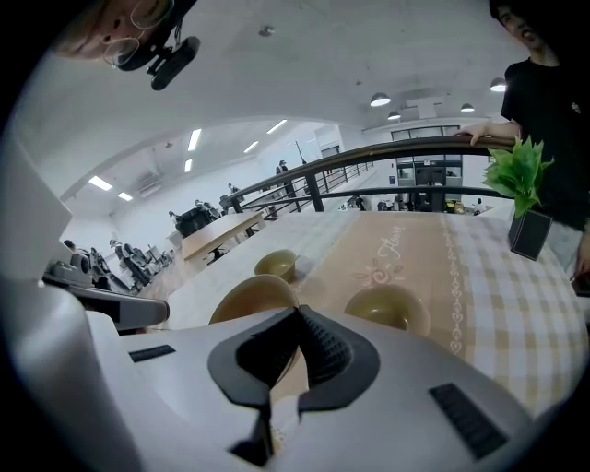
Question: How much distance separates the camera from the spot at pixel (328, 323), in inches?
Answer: 3in

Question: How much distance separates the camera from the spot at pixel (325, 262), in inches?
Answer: 15in

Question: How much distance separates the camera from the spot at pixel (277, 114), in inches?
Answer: 91in

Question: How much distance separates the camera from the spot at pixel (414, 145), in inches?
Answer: 17in

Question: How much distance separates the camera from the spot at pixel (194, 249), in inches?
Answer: 40in

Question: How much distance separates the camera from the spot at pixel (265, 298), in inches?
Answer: 6in

